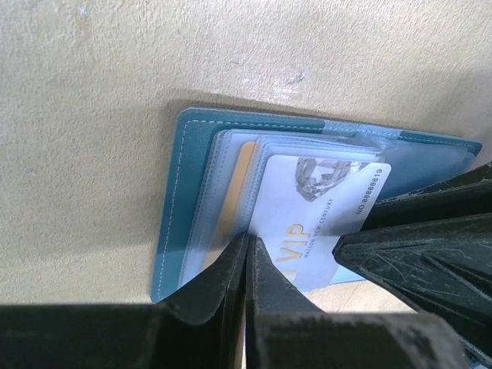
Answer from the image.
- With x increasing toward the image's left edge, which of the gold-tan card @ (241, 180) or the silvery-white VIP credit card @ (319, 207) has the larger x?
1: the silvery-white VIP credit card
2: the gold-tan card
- 2
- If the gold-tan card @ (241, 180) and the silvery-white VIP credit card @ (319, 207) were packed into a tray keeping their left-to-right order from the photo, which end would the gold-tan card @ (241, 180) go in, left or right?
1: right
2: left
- 2
